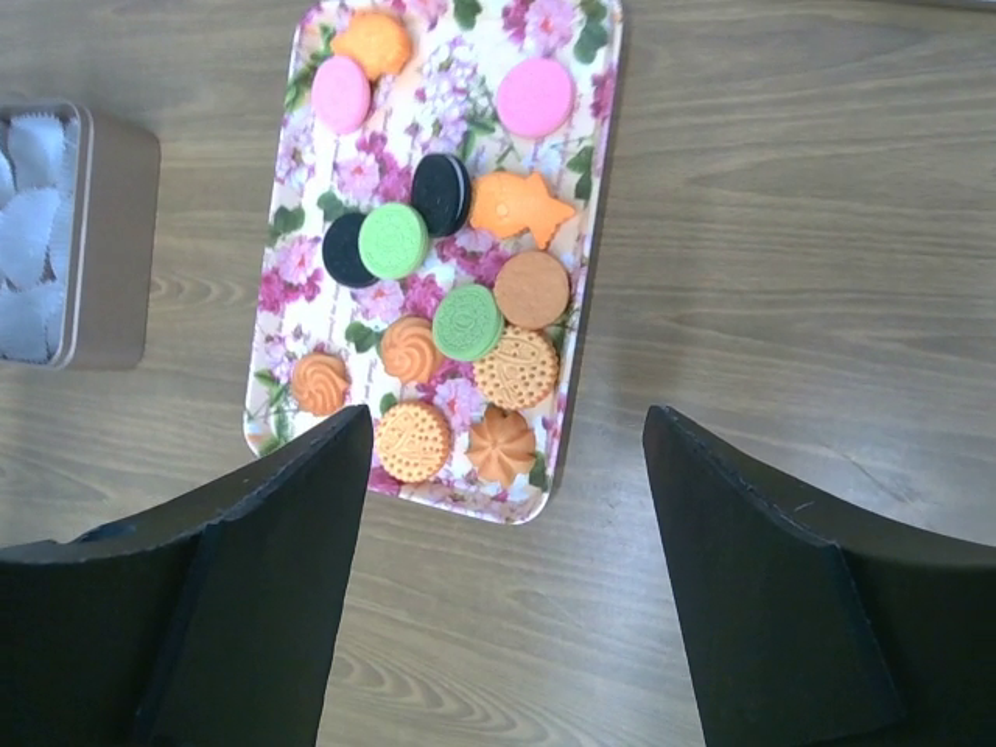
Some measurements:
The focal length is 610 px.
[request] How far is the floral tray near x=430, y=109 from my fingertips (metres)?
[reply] 0.288
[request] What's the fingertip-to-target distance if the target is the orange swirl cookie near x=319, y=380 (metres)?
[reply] 0.258
